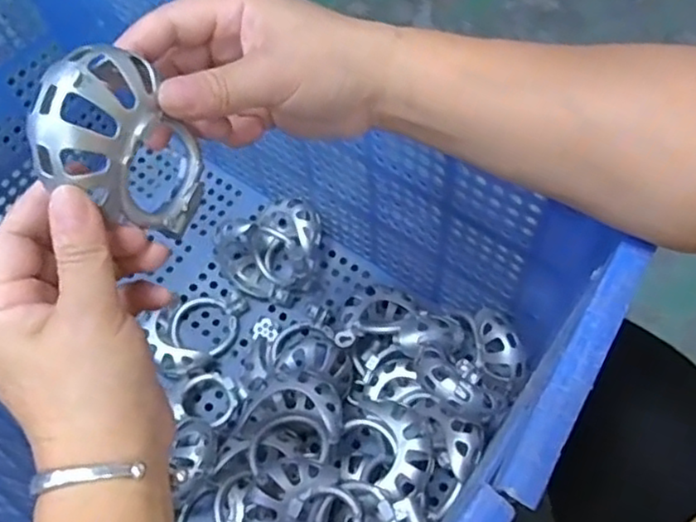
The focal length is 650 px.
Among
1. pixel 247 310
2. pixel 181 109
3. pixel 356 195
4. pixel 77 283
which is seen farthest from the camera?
pixel 247 310

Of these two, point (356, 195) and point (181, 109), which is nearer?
point (181, 109)

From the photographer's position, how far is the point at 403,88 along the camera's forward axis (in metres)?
0.299

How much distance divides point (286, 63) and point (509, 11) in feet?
3.250

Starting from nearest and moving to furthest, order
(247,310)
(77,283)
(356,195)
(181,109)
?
(77,283) < (181,109) < (356,195) < (247,310)

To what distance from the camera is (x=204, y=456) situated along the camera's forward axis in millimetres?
493

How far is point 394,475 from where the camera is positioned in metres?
0.456

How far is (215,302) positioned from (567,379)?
0.416m

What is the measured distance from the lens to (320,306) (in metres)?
0.607

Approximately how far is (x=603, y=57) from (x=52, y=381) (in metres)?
0.267

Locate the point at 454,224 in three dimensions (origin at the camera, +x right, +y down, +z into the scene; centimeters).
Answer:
(7.9, -2.7, 47.8)

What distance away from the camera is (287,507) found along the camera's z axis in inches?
17.35

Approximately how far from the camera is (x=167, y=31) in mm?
287

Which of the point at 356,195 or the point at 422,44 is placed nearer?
the point at 422,44

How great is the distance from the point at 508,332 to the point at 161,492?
0.336 meters

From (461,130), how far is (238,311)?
14.59 inches

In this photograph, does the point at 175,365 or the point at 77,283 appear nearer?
the point at 77,283

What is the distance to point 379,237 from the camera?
1.903 ft

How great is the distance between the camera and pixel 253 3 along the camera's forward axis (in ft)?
0.961

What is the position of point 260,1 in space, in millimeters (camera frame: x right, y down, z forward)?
(-40, -118, 293)

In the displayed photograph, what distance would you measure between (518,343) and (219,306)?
0.945ft

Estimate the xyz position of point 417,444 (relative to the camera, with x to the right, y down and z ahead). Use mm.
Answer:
(49, 131, 461)

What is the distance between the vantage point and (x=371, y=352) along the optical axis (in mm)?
563
